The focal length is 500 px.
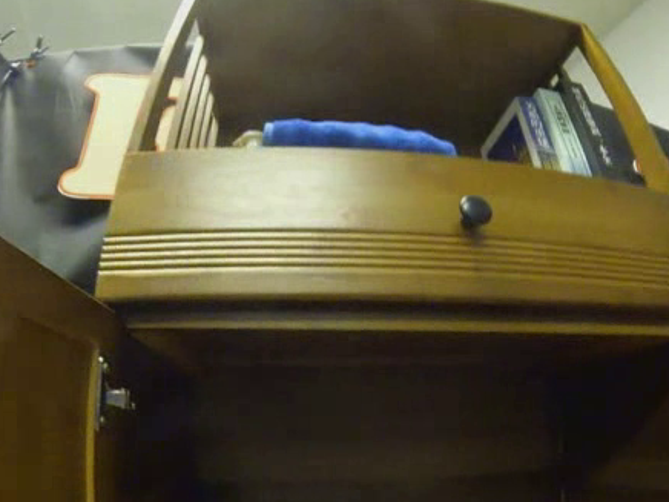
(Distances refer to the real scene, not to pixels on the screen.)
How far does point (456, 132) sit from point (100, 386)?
770mm

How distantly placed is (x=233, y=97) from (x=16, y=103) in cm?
44.5

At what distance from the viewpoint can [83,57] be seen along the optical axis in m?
0.861

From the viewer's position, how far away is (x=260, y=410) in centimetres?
57.5

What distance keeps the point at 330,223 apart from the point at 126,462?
0.242 metres

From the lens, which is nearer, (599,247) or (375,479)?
(599,247)

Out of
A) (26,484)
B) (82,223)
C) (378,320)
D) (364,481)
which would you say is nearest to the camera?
(26,484)

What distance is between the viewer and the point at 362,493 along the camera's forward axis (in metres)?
0.548

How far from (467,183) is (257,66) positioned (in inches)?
19.53

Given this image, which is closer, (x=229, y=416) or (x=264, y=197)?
(x=264, y=197)

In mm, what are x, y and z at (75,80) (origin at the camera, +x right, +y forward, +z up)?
(-493, 827, 415)

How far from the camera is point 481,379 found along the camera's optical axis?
61.5cm

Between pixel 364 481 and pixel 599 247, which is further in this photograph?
pixel 364 481

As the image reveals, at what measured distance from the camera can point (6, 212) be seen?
68.2 centimetres

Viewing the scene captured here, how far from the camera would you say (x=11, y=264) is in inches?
7.94

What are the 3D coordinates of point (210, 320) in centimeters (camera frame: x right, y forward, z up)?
(-8.2, 31.7, -5.0)

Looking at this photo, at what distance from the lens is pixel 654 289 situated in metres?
0.351

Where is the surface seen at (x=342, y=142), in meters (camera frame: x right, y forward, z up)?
(0.007, 0.421, 0.109)

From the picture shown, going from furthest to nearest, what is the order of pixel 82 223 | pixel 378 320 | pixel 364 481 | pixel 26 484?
pixel 82 223
pixel 364 481
pixel 378 320
pixel 26 484

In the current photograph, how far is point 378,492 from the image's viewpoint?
1.806 feet

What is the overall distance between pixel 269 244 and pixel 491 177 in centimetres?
19.3

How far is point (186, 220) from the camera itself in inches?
13.40

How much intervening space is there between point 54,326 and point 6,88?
0.866 metres
